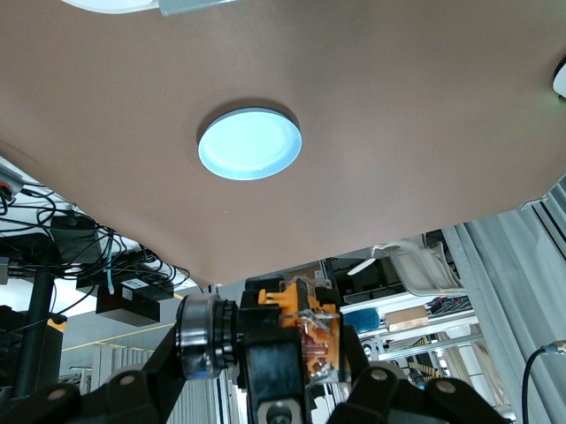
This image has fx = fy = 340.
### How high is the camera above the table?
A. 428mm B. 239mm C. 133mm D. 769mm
A. 428mm

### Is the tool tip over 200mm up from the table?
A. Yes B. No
A. Yes

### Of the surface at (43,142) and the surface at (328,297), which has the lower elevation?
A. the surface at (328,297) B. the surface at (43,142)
B. the surface at (43,142)

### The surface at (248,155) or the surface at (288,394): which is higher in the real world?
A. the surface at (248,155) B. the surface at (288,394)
B. the surface at (288,394)

